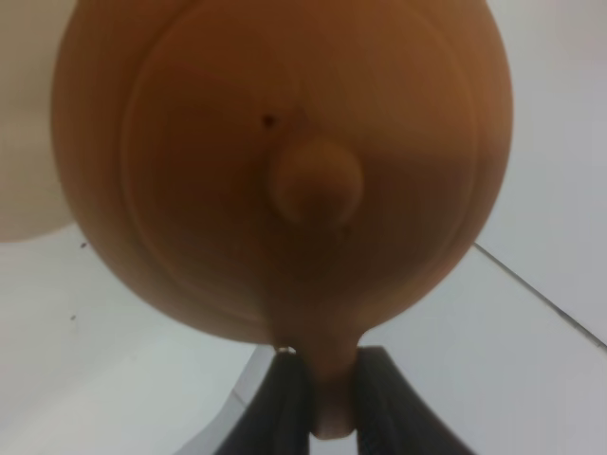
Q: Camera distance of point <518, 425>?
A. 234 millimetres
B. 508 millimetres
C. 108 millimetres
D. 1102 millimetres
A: B. 508 millimetres
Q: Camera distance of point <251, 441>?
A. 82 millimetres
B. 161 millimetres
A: A. 82 millimetres
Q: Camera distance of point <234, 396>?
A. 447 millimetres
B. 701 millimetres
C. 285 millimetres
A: B. 701 millimetres
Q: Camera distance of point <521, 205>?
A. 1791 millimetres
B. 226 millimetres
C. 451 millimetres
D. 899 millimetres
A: C. 451 millimetres
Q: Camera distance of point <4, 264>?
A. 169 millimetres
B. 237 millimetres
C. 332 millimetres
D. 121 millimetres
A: B. 237 millimetres
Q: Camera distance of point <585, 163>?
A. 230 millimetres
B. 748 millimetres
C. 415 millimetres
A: C. 415 millimetres
